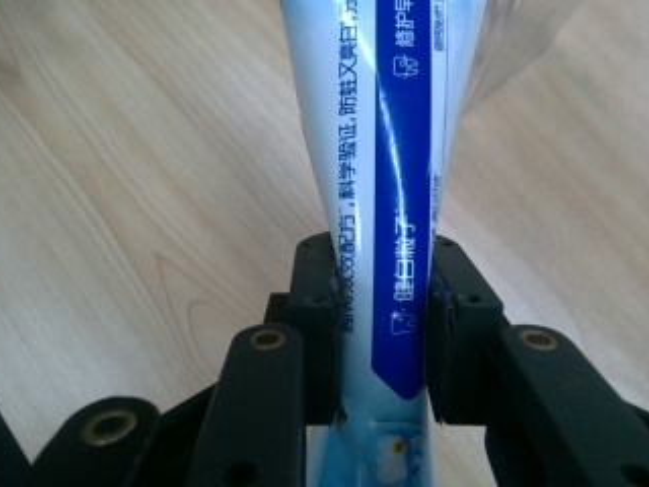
(1) What's farther from the viewpoint: the spot at pixel (461, 262) or the spot at pixel (222, 356)?
Solution: the spot at pixel (222, 356)
(2) What's farther from the viewpoint: the spot at pixel (124, 317) or the spot at pixel (441, 47)?
Solution: the spot at pixel (124, 317)
(3) What's farther from the viewpoint: the spot at pixel (102, 149) or the spot at pixel (349, 408)?
Solution: the spot at pixel (102, 149)
(4) Not the pixel distance, the real one: how far is the spot at pixel (441, 47) from the spot at pixel (461, 262)? Round it.
Solution: ~4 centimeters
(5) How far is the spot at pixel (349, 408) away from the spot at pixel (102, 149)? Round it.
Solution: ~21 centimeters
(6) What is the Euclidean distance between the spot at pixel (124, 317) and the spot at pixel (282, 315)? Round it.
Solution: ~16 centimeters
